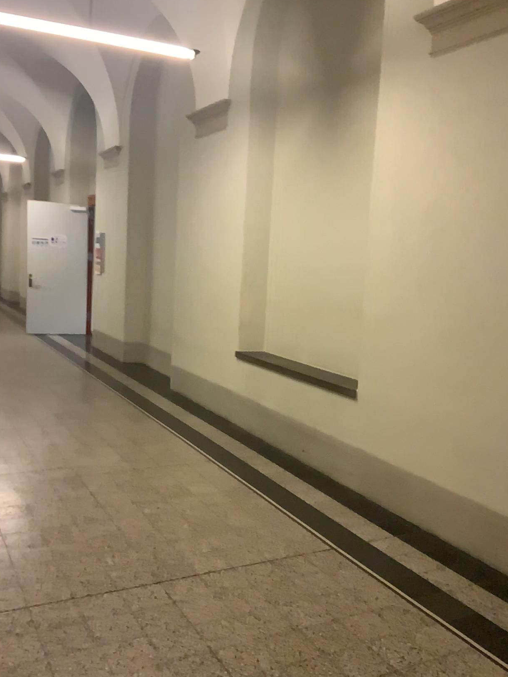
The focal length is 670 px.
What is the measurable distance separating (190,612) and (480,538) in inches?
66.2

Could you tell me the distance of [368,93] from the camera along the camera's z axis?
4278 mm

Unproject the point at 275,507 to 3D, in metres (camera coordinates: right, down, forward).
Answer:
(0.13, 1.06, 4.21)

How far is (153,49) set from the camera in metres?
4.56

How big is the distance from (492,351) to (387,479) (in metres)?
1.27

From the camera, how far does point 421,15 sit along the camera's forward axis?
391cm

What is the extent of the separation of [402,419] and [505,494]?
864 millimetres

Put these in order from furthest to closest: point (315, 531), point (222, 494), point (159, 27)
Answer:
point (159, 27) → point (222, 494) → point (315, 531)

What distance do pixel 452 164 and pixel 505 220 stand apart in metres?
0.53

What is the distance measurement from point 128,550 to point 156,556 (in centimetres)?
16

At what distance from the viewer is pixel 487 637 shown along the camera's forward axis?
286 cm

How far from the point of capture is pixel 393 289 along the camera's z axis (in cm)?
430

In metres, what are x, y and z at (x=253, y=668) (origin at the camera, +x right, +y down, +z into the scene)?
(0.00, 1.25, 2.56)

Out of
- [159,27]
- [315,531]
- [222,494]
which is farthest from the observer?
[159,27]

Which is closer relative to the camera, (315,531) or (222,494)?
(315,531)

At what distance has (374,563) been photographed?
351cm

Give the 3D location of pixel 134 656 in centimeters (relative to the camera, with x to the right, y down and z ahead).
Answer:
(-46, 122, 260)

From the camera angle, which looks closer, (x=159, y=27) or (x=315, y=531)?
(x=315, y=531)

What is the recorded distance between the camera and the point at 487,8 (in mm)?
3508

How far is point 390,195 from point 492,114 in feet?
2.96

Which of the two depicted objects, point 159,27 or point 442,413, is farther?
point 159,27

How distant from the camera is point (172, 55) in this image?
463 cm

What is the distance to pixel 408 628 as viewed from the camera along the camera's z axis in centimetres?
290
